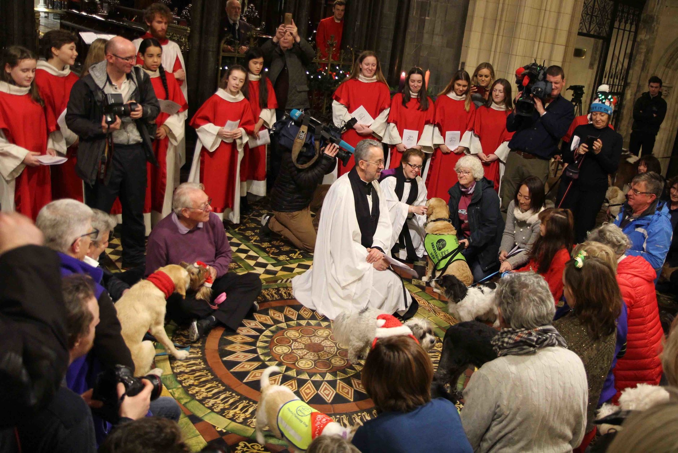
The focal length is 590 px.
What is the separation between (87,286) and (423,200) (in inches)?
176

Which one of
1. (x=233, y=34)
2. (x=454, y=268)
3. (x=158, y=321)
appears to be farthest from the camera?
(x=233, y=34)

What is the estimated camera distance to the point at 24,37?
5.85 metres

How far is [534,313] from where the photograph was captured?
8.16 ft

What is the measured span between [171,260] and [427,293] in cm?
239

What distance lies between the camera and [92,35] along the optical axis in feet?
17.5

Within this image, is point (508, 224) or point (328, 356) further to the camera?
point (508, 224)

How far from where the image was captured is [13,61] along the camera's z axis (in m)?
4.48

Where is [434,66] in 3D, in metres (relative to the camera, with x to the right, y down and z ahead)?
(1.49, -2.50, 9.23)

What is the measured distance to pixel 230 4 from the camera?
734 centimetres

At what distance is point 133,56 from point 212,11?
347 cm

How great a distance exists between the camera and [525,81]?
6.45 meters

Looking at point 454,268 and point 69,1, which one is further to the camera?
point 69,1

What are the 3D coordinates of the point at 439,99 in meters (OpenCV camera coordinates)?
(1.20, -1.51, 7.02)

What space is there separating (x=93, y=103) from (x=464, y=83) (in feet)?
13.6

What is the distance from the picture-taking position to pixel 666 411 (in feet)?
3.94

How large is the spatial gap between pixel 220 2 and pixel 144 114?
3.62 m

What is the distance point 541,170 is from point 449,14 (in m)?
3.65

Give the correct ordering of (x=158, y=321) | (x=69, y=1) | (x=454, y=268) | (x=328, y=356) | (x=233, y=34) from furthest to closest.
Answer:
(x=69, y=1)
(x=233, y=34)
(x=454, y=268)
(x=328, y=356)
(x=158, y=321)

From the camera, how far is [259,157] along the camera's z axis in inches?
267

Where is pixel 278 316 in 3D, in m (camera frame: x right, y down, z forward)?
(-0.48, 0.72, 4.69)

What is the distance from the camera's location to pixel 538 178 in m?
5.40
